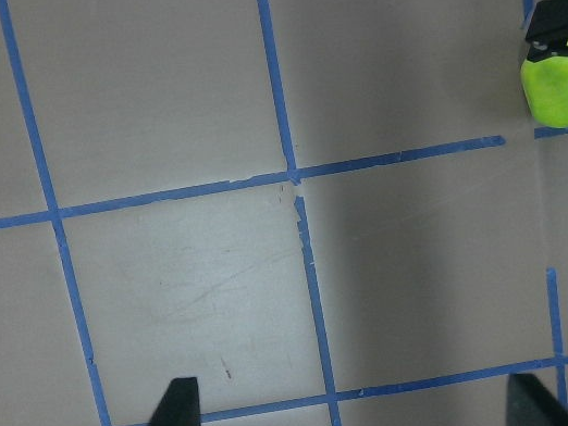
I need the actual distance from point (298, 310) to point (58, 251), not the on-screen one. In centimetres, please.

24.8

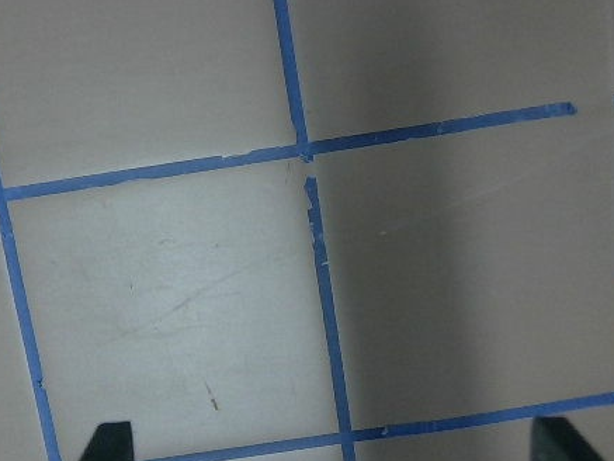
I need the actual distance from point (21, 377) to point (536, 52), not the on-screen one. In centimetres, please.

47.4

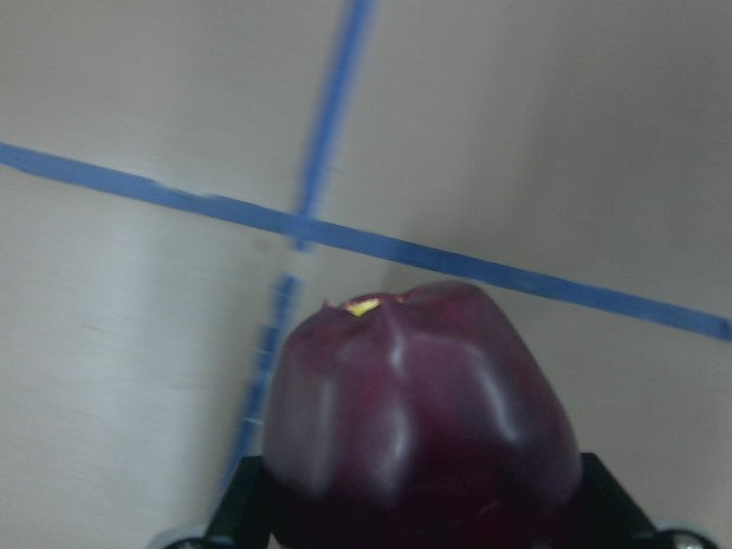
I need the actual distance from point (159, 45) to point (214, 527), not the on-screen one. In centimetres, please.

19.1

